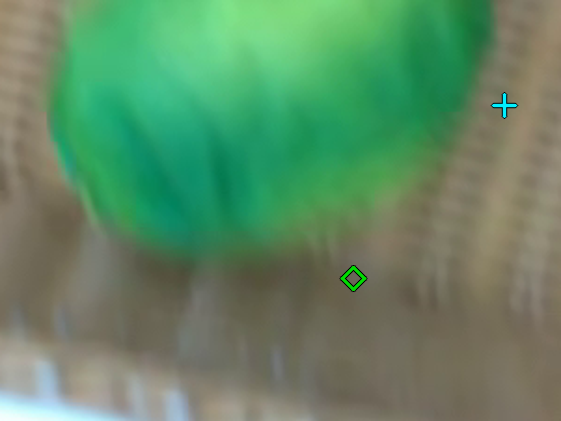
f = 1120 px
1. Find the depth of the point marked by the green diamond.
25.2 cm
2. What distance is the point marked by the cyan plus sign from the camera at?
25.2 cm
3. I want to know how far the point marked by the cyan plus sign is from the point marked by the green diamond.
5.2 cm
